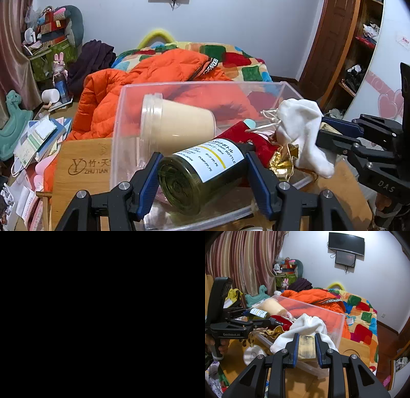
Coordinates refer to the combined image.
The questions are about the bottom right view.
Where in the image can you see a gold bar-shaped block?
(306, 347)

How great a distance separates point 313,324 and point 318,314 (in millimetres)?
115

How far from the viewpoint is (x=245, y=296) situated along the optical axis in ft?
4.222

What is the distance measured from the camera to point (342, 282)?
142.1 cm

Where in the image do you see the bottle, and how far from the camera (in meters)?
(258, 313), 0.163 meters

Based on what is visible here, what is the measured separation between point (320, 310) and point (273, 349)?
16.2cm

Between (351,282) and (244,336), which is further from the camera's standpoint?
(351,282)

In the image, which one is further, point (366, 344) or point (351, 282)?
point (351, 282)

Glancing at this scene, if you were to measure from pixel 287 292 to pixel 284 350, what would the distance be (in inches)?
18.21

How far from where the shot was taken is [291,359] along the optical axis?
0.222 feet

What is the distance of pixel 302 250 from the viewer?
1403 millimetres

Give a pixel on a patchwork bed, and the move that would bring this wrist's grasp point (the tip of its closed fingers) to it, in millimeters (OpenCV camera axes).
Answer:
(361, 310), offset (500, -85, 458)

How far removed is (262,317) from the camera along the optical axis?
15.9 centimetres

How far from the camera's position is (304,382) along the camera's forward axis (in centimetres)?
13.4

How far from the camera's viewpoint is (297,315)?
0.902 ft

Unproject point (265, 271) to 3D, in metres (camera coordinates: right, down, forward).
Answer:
(-0.956, -1.060, 1.467)

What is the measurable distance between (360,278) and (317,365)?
5.580 ft

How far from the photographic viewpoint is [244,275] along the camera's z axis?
1.127 m

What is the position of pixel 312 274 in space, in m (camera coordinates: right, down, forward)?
(0.140, -0.977, 1.651)

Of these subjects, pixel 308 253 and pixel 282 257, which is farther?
pixel 282 257

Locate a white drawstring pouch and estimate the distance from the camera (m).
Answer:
(307,325), 0.122 m
